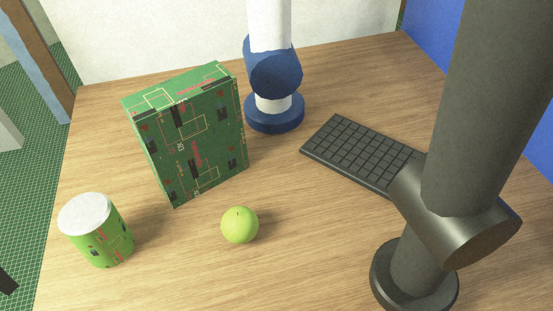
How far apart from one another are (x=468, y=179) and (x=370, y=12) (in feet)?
2.798

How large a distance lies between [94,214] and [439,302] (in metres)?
0.485

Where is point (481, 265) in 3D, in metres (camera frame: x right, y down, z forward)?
(0.308, 0.165, 0.553)

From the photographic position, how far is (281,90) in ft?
2.265

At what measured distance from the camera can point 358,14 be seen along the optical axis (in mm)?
1032

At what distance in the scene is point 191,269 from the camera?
0.569 m

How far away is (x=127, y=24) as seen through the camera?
2.948 feet

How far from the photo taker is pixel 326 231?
0.603 m

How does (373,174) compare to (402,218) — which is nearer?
(402,218)

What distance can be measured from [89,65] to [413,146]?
32.10 inches

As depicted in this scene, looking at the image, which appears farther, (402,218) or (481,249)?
(402,218)

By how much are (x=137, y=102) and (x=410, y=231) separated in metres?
0.399

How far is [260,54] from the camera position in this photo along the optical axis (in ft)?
2.124

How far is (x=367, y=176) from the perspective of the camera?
2.164 ft

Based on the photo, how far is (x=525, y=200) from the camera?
627mm

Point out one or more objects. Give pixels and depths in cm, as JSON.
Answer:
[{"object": "can", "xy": [96, 229], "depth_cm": 50.4}, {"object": "box", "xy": [191, 131], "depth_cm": 56.0}]

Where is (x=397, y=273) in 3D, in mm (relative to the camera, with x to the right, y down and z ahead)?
(161, 157, 489)

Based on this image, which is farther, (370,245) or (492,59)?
(370,245)
